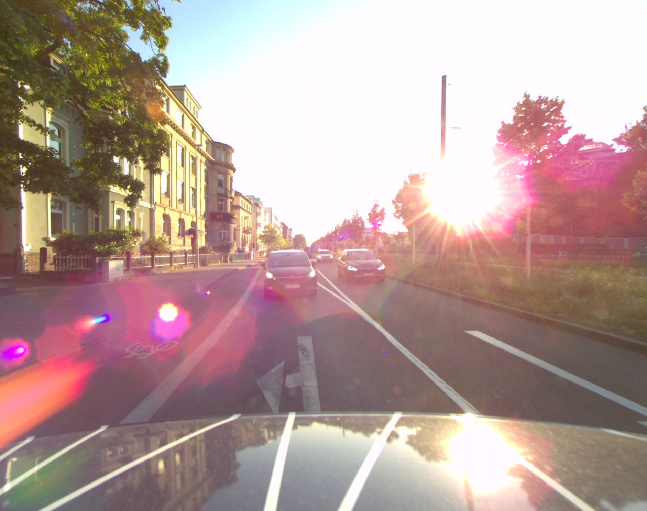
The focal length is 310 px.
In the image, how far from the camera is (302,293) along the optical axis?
397 inches

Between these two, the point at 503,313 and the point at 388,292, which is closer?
the point at 503,313

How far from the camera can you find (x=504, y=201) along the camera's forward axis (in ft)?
35.0

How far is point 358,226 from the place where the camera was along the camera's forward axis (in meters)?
38.8

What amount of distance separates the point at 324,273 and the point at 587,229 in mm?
75768

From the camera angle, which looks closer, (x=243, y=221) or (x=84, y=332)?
(x=84, y=332)

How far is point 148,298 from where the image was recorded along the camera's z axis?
34.1 feet

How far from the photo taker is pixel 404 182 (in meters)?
19.9

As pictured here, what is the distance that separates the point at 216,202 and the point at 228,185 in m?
3.30

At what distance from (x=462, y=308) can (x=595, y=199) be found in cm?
6526

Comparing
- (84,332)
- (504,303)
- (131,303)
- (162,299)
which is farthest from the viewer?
(162,299)

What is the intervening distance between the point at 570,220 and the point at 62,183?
236 ft

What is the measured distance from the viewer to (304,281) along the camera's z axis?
32.0 feet

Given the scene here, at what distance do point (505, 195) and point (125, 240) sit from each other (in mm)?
14951

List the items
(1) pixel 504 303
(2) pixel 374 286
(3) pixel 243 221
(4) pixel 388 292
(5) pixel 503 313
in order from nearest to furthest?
(5) pixel 503 313 < (1) pixel 504 303 < (4) pixel 388 292 < (2) pixel 374 286 < (3) pixel 243 221

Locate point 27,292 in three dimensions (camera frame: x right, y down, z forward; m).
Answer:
(-10.38, 1.31, 9.92)

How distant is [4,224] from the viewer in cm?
1216

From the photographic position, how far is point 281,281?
388 inches

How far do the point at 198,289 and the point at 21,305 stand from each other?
6115mm

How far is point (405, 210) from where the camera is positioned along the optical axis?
19.6 metres

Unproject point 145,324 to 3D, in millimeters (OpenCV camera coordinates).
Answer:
(-4275, 1661, 7079)

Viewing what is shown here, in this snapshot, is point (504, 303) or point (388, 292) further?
point (388, 292)

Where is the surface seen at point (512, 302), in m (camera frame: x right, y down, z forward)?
(4.96, 1.26, 8.91)
